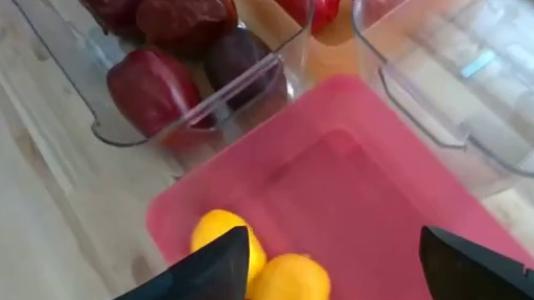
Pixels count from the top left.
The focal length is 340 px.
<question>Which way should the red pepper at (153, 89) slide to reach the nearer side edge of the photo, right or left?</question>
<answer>left</answer>
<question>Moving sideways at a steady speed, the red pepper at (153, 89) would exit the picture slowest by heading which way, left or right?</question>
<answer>right</answer>
